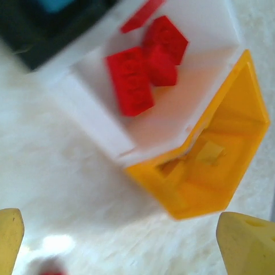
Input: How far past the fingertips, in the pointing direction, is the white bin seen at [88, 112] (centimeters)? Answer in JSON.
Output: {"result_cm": 10.9}
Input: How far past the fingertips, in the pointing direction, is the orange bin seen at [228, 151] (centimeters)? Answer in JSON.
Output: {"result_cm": 19.1}
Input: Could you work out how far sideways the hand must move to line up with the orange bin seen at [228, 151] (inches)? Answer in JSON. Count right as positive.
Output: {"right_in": 5.6}
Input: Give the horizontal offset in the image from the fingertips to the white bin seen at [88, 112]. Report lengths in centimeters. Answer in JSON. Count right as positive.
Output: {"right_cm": -2.6}
